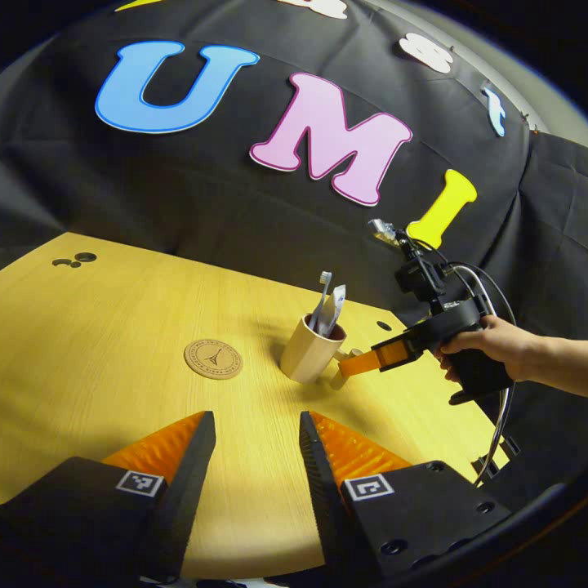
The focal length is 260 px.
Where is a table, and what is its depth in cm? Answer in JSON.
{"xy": [67, 367], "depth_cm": 25.9}
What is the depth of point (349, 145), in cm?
49.4
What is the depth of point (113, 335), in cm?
35.0
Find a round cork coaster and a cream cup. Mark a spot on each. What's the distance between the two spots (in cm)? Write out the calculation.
Round cork coaster: at (213, 358), depth ~ 38.9 cm
Cream cup: at (309, 353), depth ~ 38.5 cm
Gap in the image plane ~ 14.7 cm
Depth gap = 38.9 - 38.5 = 0.4 cm
Distance = sqrt(gap in the image plane**2 + depth gap**2) = sqrt(14.7**2 + 0.4**2) = 14.7 cm
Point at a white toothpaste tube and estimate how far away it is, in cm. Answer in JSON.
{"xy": [336, 306], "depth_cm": 38.5}
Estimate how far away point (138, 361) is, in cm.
32.9
